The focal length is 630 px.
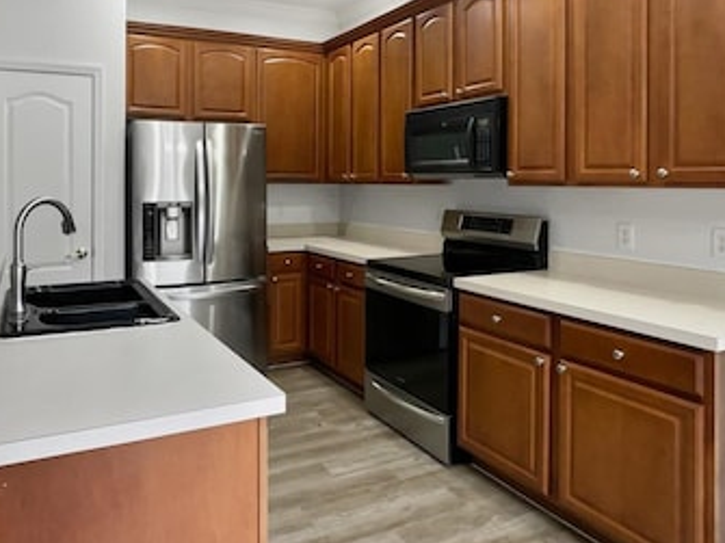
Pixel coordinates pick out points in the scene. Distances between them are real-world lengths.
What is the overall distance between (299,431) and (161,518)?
2287 millimetres

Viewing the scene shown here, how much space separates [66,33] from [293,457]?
2727 mm

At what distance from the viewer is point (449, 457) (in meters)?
3.05

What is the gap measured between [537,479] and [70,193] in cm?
291

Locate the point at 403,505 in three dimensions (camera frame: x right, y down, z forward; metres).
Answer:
(0.15, 0.96, 2.71)

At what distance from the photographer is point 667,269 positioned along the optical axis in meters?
2.74

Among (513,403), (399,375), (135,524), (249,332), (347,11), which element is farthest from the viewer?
(347,11)

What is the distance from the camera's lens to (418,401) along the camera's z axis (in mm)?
3253

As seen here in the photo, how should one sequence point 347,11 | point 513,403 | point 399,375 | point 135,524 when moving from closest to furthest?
point 135,524, point 513,403, point 399,375, point 347,11

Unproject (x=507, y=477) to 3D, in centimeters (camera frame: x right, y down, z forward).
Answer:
(59, 86, 279)

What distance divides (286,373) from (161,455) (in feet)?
11.0

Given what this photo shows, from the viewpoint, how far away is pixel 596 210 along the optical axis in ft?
10.0

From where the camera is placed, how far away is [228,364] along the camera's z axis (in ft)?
4.72

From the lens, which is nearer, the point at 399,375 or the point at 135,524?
the point at 135,524

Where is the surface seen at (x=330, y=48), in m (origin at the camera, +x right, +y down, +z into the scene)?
(-0.26, -1.67, 4.62)

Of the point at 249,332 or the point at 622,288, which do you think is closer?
the point at 622,288

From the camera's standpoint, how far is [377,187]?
15.5 ft

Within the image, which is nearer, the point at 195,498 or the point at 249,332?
the point at 195,498

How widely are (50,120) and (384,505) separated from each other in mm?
2786

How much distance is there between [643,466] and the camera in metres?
2.21

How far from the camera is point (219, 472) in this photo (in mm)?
1241

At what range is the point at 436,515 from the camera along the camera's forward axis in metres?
2.63

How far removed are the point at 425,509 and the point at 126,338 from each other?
1566 mm
